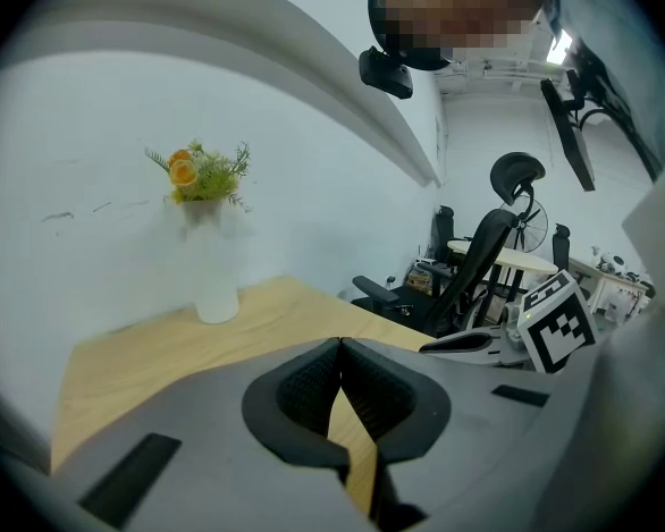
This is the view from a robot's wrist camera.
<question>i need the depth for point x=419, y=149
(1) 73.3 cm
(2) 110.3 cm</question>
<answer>2</answer>
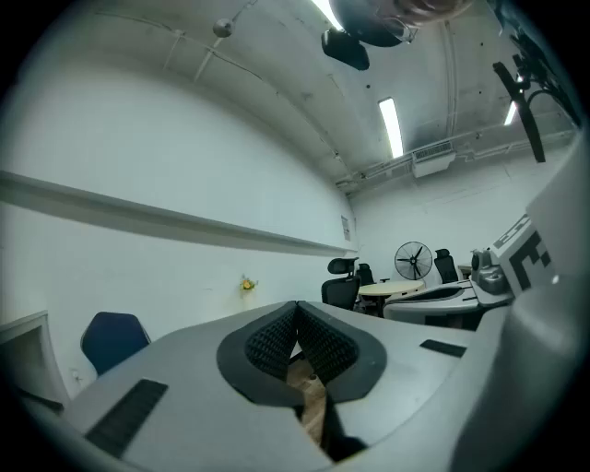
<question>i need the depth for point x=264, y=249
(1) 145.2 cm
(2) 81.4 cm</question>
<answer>1</answer>
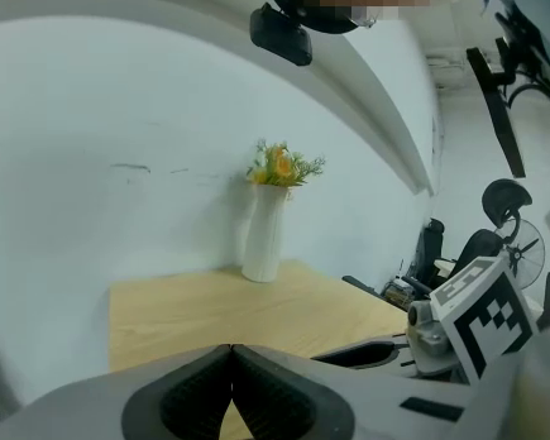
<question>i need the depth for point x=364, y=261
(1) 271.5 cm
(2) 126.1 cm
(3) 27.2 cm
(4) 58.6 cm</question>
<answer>2</answer>
